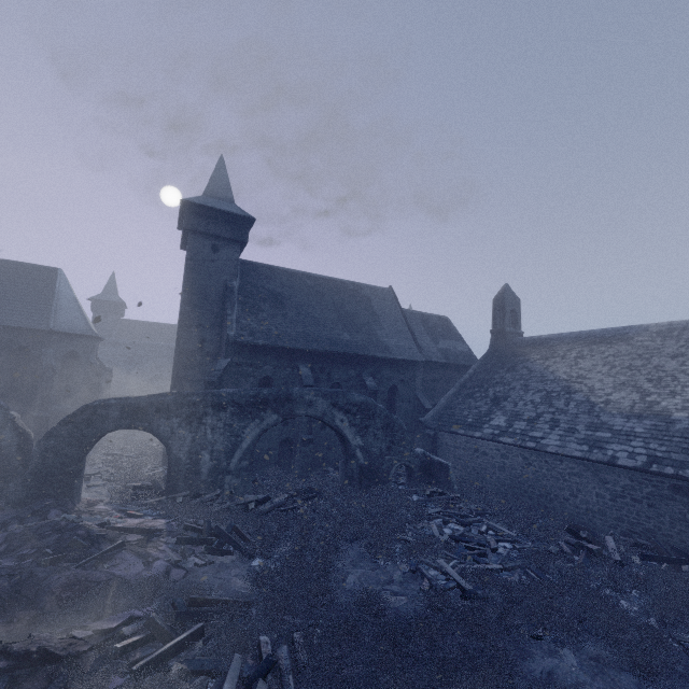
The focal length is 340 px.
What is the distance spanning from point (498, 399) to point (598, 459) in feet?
22.1

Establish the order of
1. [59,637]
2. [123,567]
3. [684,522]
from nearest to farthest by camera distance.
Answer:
[59,637], [123,567], [684,522]

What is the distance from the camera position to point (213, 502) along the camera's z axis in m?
13.5

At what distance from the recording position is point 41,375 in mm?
20969

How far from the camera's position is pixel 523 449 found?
16.1 m

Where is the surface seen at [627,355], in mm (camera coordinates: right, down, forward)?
(13715, 549, 16719)

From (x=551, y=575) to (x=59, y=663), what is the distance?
443 inches

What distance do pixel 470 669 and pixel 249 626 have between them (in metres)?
4.32

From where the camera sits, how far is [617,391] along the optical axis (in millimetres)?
15227

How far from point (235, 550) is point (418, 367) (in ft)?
55.8

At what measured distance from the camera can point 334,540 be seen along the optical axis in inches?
418

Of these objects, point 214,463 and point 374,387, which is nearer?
point 214,463

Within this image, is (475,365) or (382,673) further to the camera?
(475,365)

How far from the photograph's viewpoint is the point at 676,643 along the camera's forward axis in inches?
288

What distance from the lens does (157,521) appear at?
11750mm

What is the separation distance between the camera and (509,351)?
918 inches

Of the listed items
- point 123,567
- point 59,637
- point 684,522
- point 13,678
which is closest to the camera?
point 13,678

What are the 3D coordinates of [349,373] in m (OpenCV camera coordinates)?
(0.31, 1.81, 21.84)

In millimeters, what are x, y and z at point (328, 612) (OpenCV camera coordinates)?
(-322, 5515, 7102)

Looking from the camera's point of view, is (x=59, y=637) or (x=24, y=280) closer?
(x=59, y=637)

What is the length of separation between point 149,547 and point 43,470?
5672 mm

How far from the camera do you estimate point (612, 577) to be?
9570 mm

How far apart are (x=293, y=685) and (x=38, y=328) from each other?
82.1 ft
